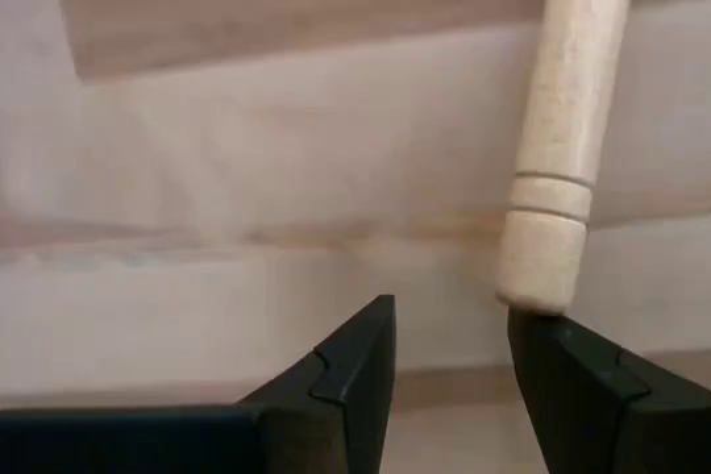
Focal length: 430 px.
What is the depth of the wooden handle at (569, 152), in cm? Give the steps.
Physical size ≈ 1.6 cm
Endpoints: (522, 144), (598, 158)
Size in pixels = sqrt((598 - 522)^2 + (158 - 144)^2) = 77 px
Depth = focal length * physical size / size in pixels = 430 * 1.6 / 77 = 8.9 cm
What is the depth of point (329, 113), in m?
0.11
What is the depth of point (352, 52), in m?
0.11
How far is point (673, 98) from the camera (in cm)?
10.6
